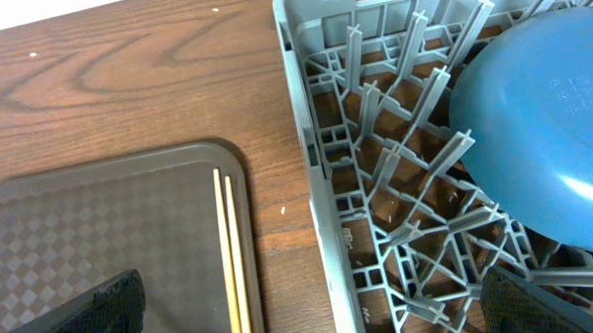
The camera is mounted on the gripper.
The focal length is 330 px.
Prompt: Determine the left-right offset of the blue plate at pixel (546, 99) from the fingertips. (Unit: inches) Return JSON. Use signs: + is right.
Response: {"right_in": 6.1}

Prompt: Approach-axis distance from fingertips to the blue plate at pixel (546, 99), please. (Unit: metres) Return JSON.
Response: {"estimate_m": 0.151}

